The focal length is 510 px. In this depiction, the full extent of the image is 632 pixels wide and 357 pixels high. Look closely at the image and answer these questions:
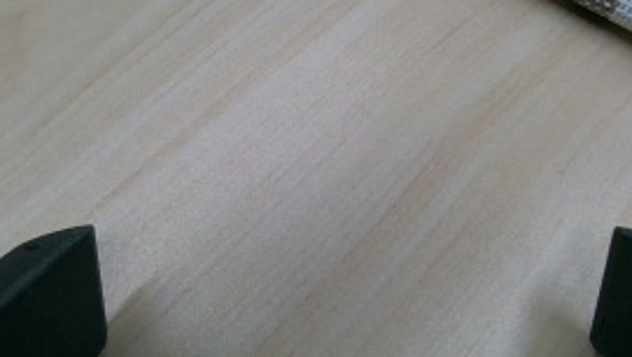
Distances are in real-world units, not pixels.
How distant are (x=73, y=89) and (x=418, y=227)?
0.089 metres

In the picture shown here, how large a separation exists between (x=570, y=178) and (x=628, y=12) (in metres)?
0.048

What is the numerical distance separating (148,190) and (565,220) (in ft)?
0.298

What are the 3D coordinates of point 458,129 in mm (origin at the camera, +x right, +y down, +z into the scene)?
(33, -11, 120)

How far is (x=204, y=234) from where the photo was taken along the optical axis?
10.6cm

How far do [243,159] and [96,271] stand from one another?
44 mm

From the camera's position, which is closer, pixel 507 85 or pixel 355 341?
pixel 355 341

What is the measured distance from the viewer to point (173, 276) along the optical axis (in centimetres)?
10.1

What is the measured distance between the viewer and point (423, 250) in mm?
105

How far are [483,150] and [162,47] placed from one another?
8.4 cm

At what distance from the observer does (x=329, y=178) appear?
0.113 m

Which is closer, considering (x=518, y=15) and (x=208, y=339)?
(x=208, y=339)

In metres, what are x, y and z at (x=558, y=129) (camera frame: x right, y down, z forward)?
(0.057, -0.011, 0.121)

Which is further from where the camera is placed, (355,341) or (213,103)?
(213,103)

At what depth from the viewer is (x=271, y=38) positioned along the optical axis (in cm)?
13.4

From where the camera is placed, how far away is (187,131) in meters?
0.119

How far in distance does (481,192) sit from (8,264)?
0.091 m

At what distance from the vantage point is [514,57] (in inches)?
5.19

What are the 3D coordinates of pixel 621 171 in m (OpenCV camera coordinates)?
(0.069, -0.001, 0.116)

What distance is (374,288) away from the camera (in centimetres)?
10.1

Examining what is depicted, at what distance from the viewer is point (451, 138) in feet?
0.391
